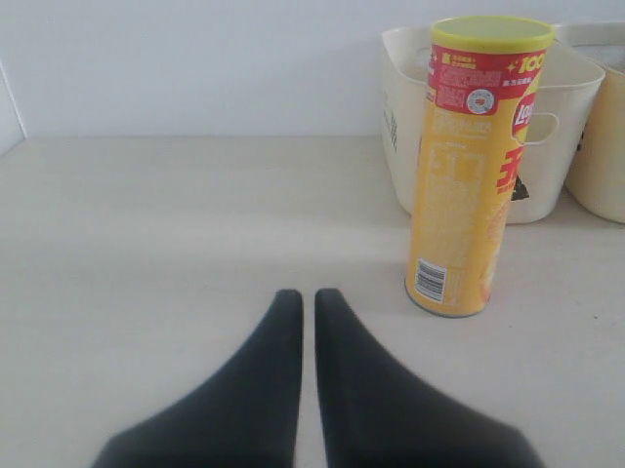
As seen in the photo, which lies farther from the camera: pixel (x=185, y=21) or pixel (x=468, y=274)?
Pixel (x=185, y=21)
From where the camera sits, does pixel (x=130, y=412) lie nearer than pixel (x=125, y=30)? Yes or no?
Yes
What is the distance between the camera and pixel (x=105, y=194)?
548 millimeters
